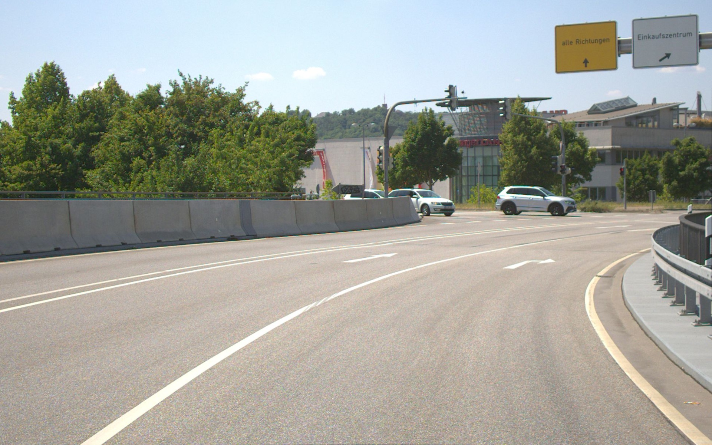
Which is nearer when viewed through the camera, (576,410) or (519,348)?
(576,410)

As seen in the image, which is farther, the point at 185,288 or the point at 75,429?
the point at 185,288

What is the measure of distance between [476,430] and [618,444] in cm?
97

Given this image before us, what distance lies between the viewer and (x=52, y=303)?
1698 cm

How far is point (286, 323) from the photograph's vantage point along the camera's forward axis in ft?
50.5

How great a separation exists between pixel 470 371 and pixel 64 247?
17996 millimetres

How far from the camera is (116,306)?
17.0 meters

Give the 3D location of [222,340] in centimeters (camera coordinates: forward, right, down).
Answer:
(1343, -139, 129)

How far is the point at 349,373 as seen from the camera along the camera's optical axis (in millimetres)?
11244

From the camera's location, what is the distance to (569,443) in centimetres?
822

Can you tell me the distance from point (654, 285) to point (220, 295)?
7.56 m

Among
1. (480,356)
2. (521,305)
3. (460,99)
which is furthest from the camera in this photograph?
(460,99)

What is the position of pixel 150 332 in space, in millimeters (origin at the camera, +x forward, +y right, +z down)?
(14072, -2255, 1264)

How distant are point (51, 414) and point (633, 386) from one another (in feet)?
16.0

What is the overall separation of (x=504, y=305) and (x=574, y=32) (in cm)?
3620

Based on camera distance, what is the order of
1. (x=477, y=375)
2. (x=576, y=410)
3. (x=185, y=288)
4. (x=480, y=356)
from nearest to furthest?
(x=576, y=410), (x=477, y=375), (x=480, y=356), (x=185, y=288)

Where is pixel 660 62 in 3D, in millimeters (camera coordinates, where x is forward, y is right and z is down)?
(51069, 12331, -6192)

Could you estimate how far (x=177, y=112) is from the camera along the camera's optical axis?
58.8 m

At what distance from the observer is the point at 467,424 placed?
8.75 metres

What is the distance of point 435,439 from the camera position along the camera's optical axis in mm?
8284

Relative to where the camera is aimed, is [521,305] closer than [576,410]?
No

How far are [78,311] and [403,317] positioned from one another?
4.13 meters

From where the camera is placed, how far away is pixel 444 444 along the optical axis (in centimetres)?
818
